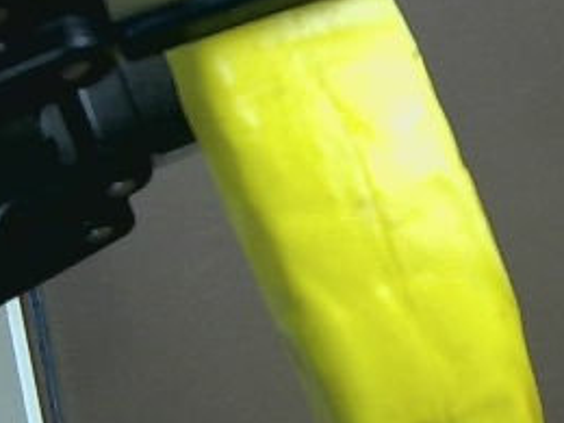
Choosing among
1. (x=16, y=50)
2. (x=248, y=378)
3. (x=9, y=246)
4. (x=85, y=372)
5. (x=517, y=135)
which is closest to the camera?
(x=16, y=50)

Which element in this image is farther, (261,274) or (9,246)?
(9,246)

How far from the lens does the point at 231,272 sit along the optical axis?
0.519 metres

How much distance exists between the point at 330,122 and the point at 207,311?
39.7 cm

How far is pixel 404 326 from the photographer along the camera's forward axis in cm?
14.2

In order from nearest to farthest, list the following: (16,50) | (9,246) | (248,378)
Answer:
(16,50), (9,246), (248,378)

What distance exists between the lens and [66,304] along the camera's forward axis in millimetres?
593

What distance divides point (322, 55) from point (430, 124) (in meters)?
0.019

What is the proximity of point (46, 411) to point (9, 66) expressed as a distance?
0.503 meters

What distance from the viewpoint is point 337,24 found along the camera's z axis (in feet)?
0.479

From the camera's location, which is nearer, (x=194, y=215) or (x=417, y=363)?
(x=417, y=363)

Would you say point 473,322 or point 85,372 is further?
point 85,372

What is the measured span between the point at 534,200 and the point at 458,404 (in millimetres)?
287

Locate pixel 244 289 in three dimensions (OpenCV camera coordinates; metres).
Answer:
(-0.018, 0.039, 0.515)

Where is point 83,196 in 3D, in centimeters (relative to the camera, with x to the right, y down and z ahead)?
(-3.3, -0.3, 17.3)

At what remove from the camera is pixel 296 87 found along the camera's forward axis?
0.466 ft

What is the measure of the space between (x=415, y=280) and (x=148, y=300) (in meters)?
0.422

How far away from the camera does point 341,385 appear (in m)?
0.142

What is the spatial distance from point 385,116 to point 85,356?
470mm

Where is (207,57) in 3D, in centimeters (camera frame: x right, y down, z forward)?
(-1.1, -2.2, 14.3)

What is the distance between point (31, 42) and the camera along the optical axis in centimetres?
13.4

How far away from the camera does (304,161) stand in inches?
5.58

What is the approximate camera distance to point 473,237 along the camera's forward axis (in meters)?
0.144
